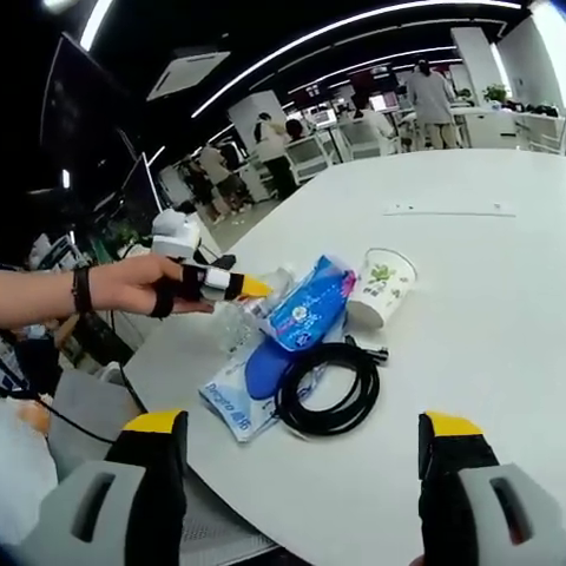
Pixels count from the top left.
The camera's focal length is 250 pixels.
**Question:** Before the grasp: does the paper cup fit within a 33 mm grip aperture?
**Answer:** no

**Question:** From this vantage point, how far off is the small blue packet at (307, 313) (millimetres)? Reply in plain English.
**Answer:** The camera is 321 mm from the small blue packet at (307, 313).

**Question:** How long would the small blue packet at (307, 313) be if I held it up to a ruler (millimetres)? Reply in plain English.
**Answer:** 135 mm.

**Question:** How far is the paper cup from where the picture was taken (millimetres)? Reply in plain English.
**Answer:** Its depth is about 273 mm.

